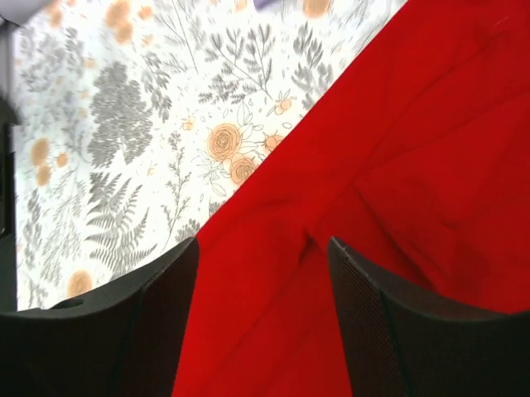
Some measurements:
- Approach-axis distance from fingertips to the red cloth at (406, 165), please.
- About 9.5 cm
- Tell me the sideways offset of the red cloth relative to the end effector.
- 10.6 cm to the right
